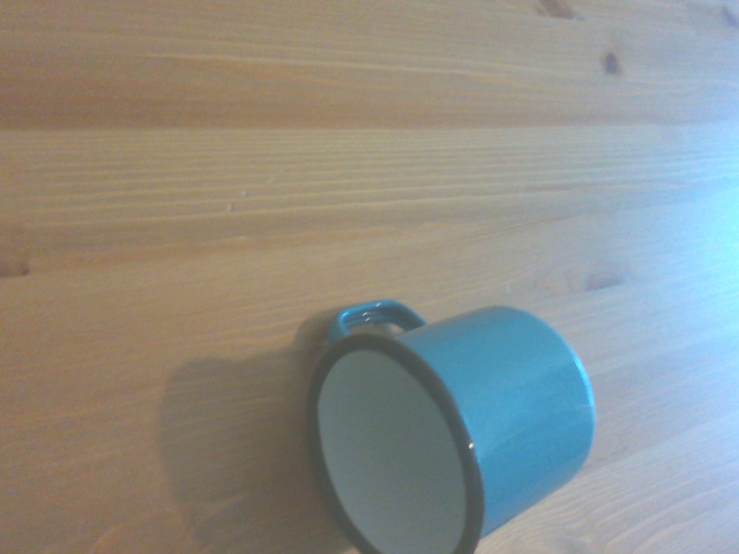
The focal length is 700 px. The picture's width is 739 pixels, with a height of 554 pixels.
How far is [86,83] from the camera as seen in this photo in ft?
0.971

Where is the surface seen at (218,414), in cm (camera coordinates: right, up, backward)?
(-5.9, -5.2, -27.8)

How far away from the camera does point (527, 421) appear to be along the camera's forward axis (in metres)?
0.246

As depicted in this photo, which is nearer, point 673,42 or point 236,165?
point 236,165

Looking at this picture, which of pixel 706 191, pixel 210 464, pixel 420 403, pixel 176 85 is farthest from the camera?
pixel 706 191

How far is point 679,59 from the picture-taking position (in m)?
0.552

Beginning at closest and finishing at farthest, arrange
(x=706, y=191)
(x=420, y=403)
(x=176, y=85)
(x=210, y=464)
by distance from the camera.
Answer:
(x=420, y=403), (x=210, y=464), (x=176, y=85), (x=706, y=191)

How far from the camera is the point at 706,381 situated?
44.2 cm

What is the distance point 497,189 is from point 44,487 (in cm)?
27.5

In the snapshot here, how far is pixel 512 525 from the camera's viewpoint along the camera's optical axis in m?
0.331

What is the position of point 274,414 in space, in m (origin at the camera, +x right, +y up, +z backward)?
(-0.038, -0.054, -0.290)

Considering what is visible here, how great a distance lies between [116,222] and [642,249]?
0.326m

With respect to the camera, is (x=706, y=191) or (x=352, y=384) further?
(x=706, y=191)

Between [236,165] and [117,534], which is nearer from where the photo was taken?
[117,534]

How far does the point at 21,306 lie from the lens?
0.255 m

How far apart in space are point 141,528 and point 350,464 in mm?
79

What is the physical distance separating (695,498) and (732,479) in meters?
0.040

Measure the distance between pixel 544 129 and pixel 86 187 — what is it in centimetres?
28.1

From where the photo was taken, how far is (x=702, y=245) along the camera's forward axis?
1.603 ft

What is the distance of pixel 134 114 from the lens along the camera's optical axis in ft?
0.992

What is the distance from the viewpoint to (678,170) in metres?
0.502

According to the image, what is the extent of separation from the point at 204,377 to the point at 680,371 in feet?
0.984

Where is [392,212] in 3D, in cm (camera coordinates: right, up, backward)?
(1.3, 3.7, -35.7)
